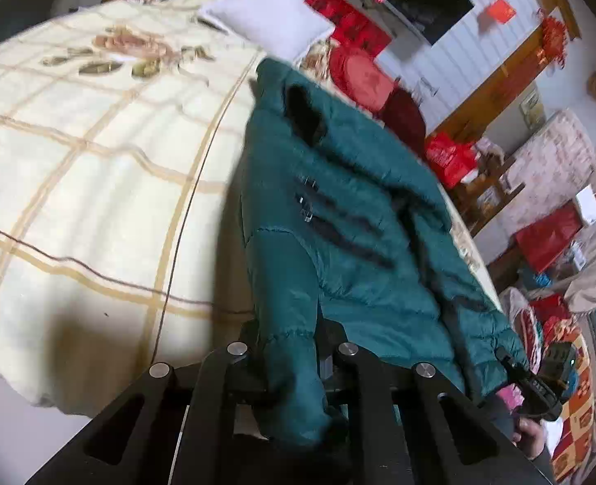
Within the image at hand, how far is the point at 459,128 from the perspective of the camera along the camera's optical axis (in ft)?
4.428

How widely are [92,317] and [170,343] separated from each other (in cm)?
4.5

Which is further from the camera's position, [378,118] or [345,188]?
[378,118]

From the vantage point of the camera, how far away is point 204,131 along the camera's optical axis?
229mm

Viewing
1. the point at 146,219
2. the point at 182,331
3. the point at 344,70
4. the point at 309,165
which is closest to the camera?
the point at 182,331

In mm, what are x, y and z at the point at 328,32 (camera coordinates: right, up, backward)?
(137, 864, -770)

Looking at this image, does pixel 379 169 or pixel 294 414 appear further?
pixel 379 169

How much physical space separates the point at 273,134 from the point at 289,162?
0.159ft

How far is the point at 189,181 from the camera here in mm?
184

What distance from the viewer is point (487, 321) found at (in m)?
0.277

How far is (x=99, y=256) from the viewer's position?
0.112 metres

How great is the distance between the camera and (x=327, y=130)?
274 mm

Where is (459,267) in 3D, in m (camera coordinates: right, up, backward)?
(0.267, -0.041, -0.354)

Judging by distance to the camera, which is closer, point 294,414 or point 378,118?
point 294,414

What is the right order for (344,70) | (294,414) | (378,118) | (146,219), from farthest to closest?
1. (378,118)
2. (344,70)
3. (146,219)
4. (294,414)

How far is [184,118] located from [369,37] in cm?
127.7

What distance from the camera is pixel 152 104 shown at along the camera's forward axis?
8.08 inches

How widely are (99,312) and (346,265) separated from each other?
177 mm

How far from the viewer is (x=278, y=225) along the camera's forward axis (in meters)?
0.132

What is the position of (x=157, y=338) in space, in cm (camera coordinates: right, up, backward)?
(-7.4, -5.1, -11.2)

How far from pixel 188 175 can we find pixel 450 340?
0.310 metres

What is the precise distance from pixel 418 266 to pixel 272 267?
0.245 m

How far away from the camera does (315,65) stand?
92.7cm
